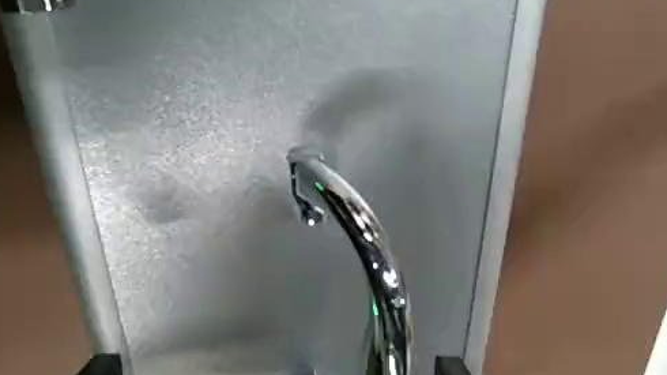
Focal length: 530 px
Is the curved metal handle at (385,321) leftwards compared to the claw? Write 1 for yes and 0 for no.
0
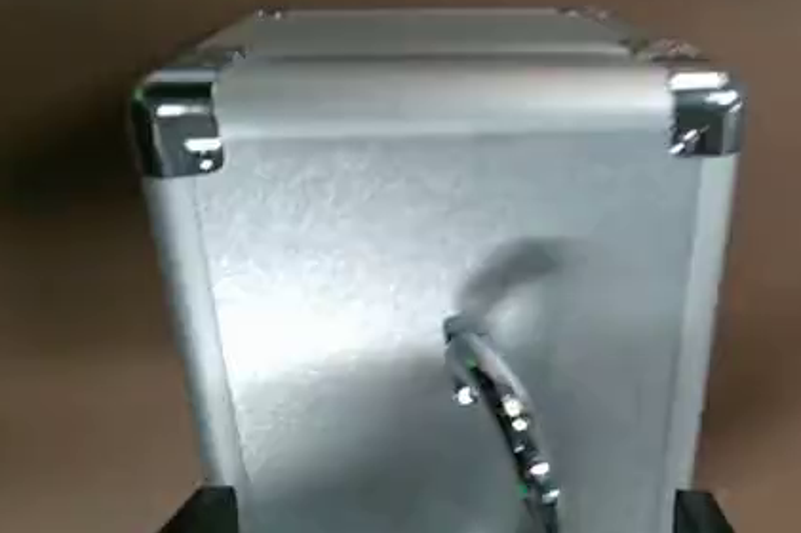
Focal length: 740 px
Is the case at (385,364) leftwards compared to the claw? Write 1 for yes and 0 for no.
1
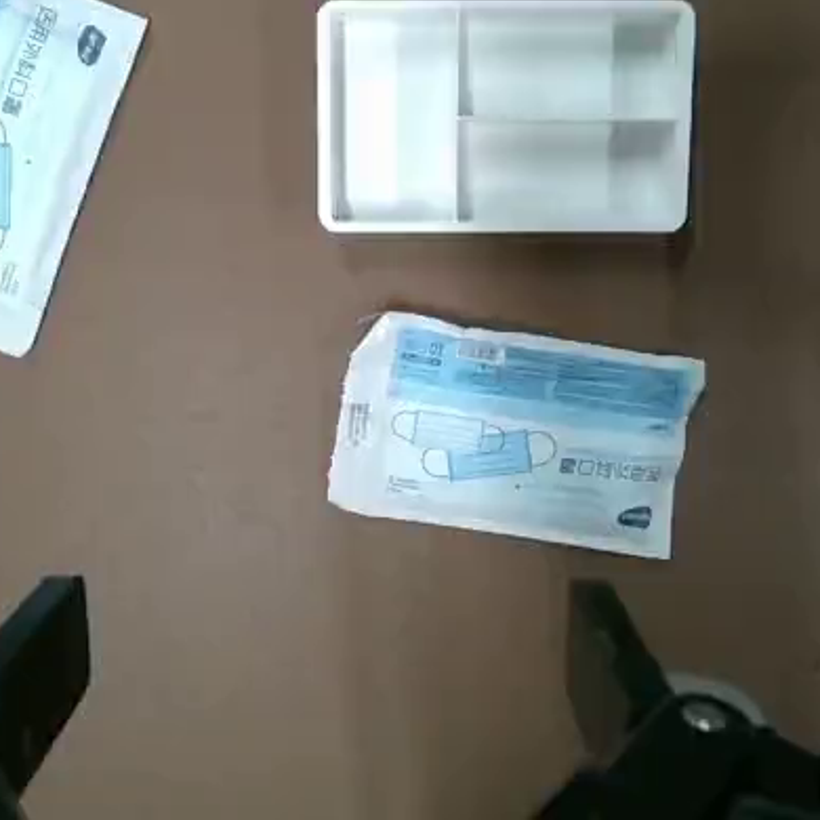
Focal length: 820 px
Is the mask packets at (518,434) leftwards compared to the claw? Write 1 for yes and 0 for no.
0
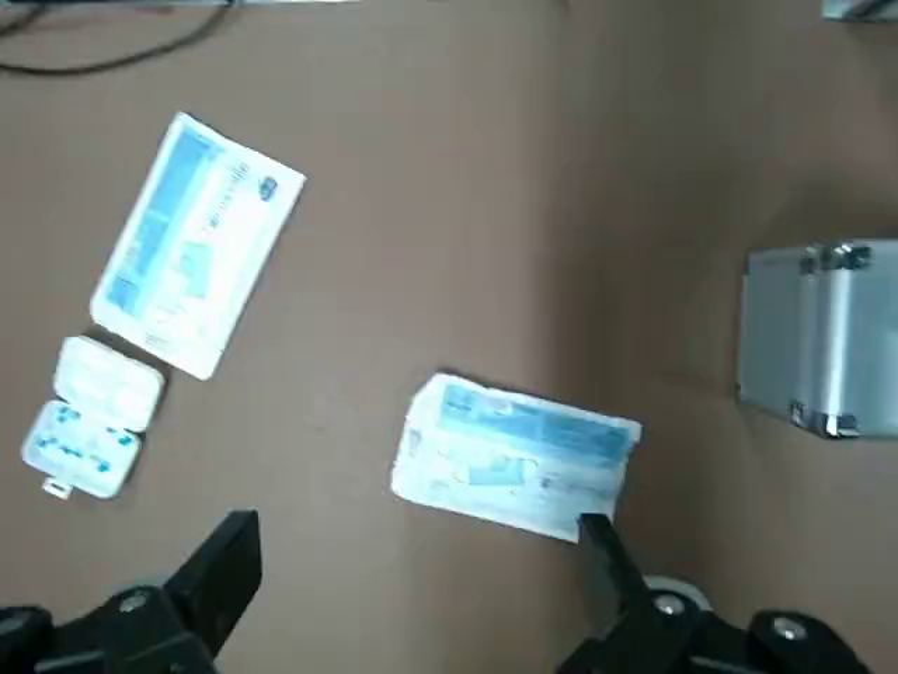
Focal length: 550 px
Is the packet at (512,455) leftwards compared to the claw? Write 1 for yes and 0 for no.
0
